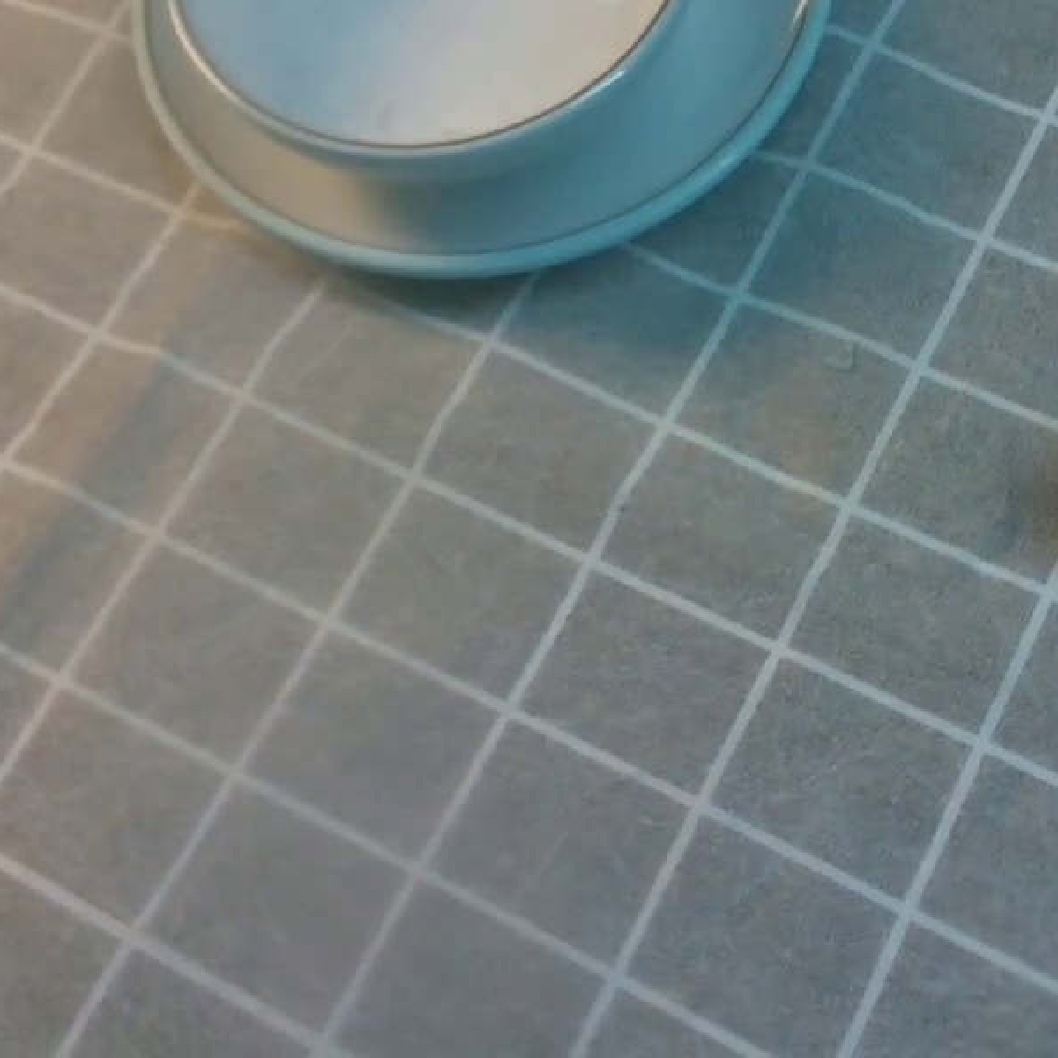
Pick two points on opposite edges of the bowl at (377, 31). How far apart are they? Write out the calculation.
True size ~ 17.9 cm
Edges: (136, 31), (820, 31)
Apparent size = 820 - 136 = 684 px
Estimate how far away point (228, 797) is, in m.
0.355
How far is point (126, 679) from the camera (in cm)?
36.8
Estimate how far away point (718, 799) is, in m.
0.345
